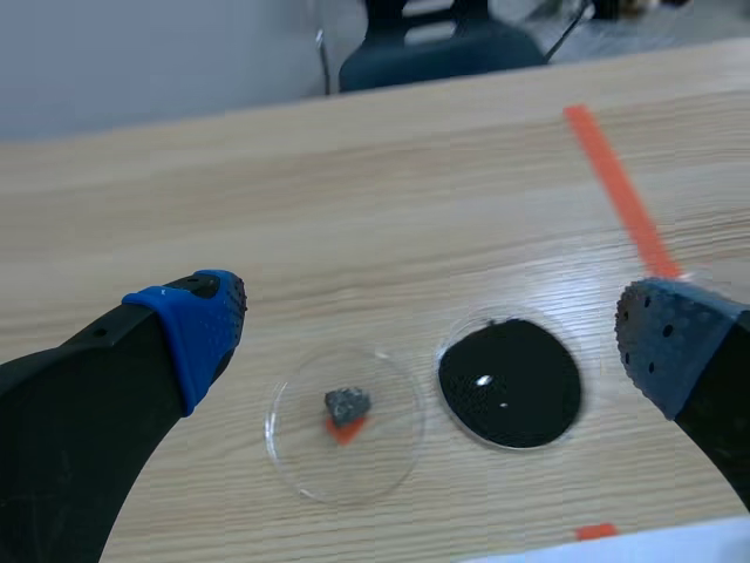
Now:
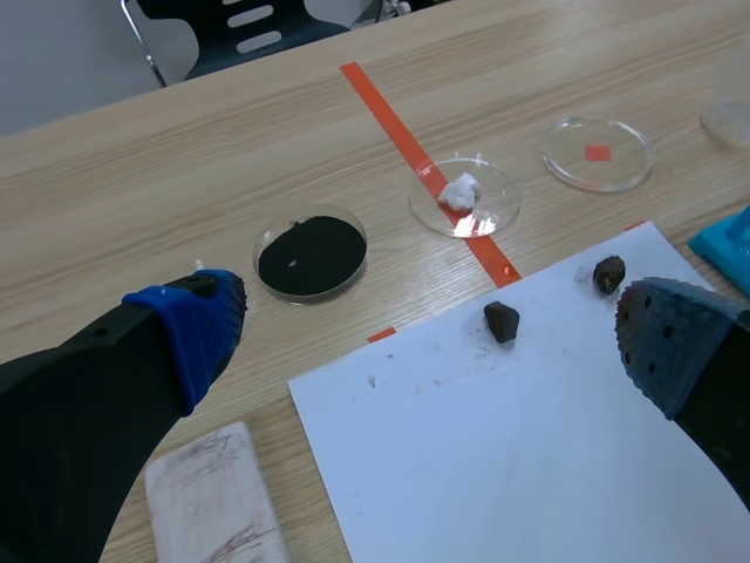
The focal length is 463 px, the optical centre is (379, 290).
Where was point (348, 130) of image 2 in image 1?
[569, 201]
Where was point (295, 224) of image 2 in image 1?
[491, 323]
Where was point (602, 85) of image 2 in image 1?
out of view
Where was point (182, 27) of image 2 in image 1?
[355, 7]
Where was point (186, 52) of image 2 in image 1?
[353, 33]
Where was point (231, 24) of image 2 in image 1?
[406, 10]
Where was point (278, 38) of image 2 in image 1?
[451, 33]
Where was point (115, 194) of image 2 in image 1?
[277, 221]
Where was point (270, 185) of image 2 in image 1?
[462, 256]
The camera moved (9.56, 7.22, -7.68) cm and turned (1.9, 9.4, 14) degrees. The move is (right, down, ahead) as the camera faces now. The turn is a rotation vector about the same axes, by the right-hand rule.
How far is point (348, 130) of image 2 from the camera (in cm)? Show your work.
Same point in image 1: (569, 201)
Lens distortion: small
With the camera's turn undone = (569, 201) rotated by (-1.9, -9.4, -14) degrees = (462, 189)
Shift in x = 462 − 348 = 114 px
Pixels from centre = 462 − 379 = 83 px
Depth = (focal length × move right − pixels from centre × move ahead) ÷ shift = (463 × 9.56 − 83 × (-7.68)) ÷ 114 = (4426.28 − (-637.44)) ÷ 114 = 5063.72 ÷ 114 = 44.4 cm
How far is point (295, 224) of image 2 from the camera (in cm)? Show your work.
Same point in image 1: (491, 323)
Lens distortion: small
With the camera's turn undone = (491, 323) rotated by (-1.9, -9.4, -14) degrees = (420, 319)
Shift in x = 420 − 295 = 125 px
Pixels from centre = 420 − 379 = 41 px
Depth = (focal length × move right − pixels from centre × move ahead) ÷ shift = (463 × 9.56 − 41 × (-7.68)) ÷ 125 = (4426.28 − (-314.88)) ÷ 125 = 4741.16 ÷ 125 = 37.9 cm
